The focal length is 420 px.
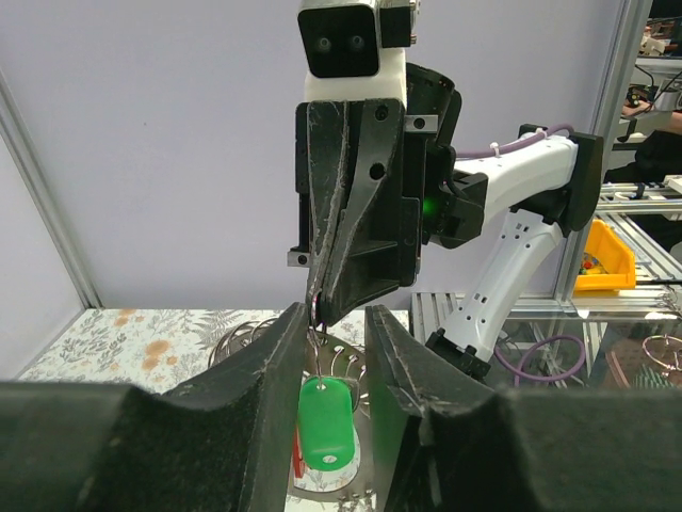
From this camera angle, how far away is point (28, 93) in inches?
28.57

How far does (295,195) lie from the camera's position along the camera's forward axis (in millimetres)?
788

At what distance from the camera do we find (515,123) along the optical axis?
68.8 centimetres

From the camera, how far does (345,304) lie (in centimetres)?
17.9

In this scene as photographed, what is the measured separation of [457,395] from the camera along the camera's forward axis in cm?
7.1

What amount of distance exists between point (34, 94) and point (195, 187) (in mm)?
312

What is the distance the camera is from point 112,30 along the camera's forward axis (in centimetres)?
66.3

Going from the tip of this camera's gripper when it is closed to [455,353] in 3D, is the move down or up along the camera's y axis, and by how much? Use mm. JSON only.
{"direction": "down", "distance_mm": 96}

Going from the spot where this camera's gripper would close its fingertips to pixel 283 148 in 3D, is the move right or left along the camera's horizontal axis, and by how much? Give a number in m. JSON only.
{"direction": "left", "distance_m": 0.103}

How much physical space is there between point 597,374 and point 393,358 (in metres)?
0.71

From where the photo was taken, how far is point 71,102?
729 mm

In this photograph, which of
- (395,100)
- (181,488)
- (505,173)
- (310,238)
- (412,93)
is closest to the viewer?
(181,488)

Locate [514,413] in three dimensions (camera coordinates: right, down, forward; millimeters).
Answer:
(13, 12, 32)

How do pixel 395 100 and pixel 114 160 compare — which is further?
pixel 114 160

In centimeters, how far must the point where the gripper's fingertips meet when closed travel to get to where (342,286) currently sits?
2.5

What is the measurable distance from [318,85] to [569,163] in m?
0.36

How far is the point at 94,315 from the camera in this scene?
891mm

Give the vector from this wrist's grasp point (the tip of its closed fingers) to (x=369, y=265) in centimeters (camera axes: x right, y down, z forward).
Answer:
(1.7, -1.7, 6.9)

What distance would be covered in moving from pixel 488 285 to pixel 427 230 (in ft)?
0.75

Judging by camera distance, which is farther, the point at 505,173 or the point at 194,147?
the point at 194,147

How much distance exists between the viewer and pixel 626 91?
624 millimetres

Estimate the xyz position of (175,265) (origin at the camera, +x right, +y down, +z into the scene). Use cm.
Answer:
(-36.3, 0.7, 89.0)

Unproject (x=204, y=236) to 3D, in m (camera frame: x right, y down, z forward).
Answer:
(-0.286, -0.052, 0.848)

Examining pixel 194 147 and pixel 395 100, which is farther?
pixel 194 147

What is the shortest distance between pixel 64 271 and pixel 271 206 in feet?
1.60

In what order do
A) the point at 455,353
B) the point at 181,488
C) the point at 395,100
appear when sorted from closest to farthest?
the point at 181,488 < the point at 395,100 < the point at 455,353

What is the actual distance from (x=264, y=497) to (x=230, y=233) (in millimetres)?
801
